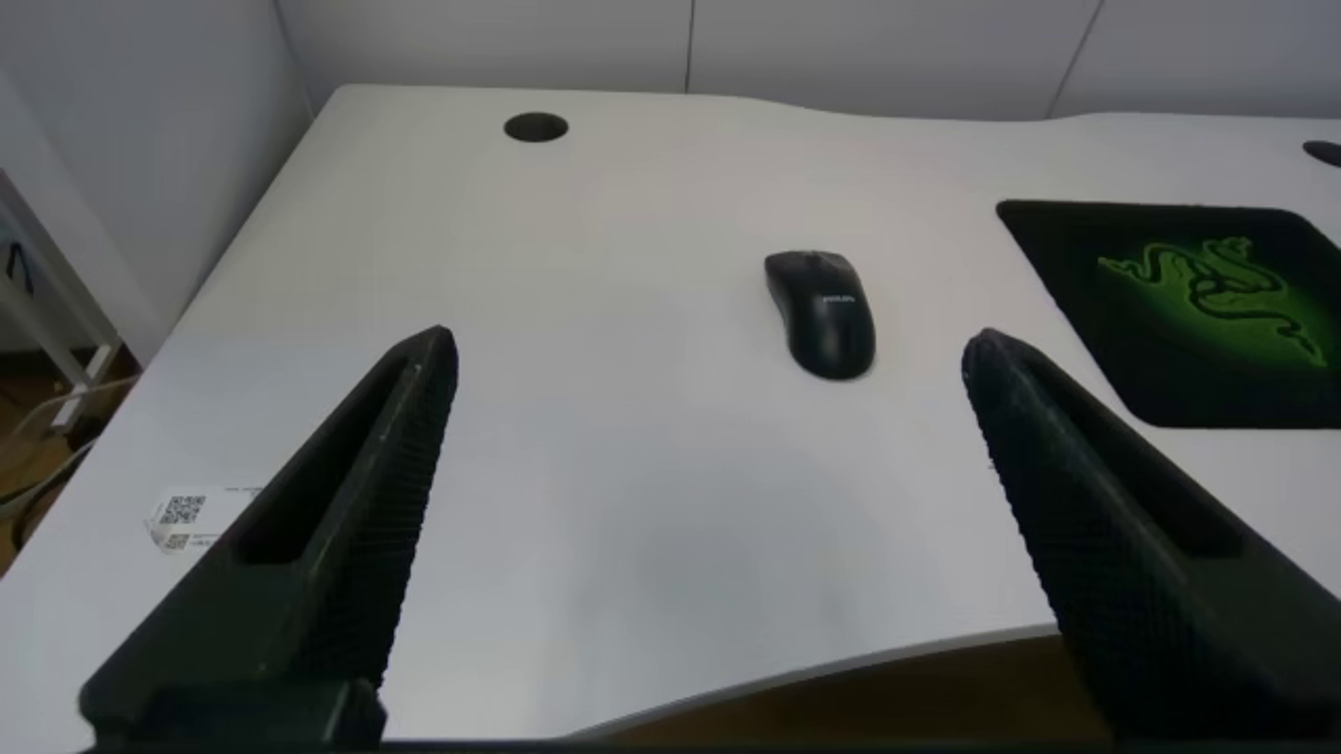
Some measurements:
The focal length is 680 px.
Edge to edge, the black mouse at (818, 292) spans 1.9 in.
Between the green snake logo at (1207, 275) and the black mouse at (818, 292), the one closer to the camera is the black mouse.
